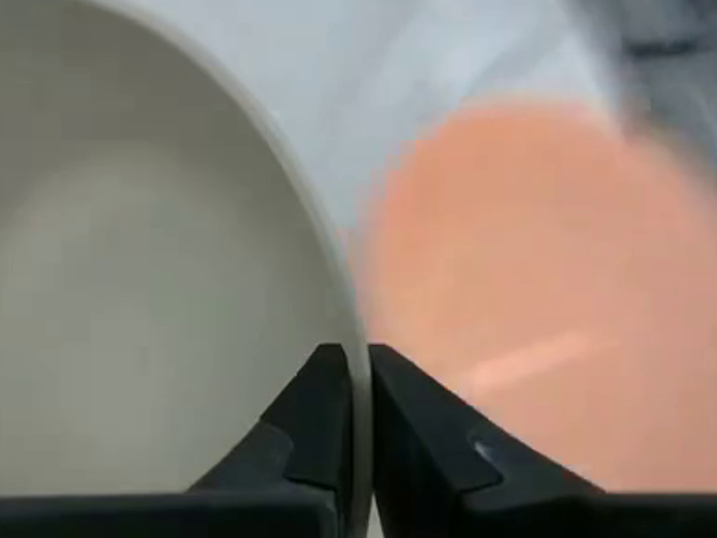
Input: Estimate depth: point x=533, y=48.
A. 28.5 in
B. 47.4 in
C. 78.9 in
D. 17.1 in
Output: D
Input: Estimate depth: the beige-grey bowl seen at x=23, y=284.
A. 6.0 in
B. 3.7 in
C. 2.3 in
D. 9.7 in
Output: A
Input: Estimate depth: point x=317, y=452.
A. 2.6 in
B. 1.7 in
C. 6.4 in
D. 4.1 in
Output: A
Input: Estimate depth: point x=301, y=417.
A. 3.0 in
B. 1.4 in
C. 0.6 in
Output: A
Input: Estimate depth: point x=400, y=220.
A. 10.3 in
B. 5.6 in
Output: A
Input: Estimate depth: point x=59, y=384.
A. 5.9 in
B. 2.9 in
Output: A
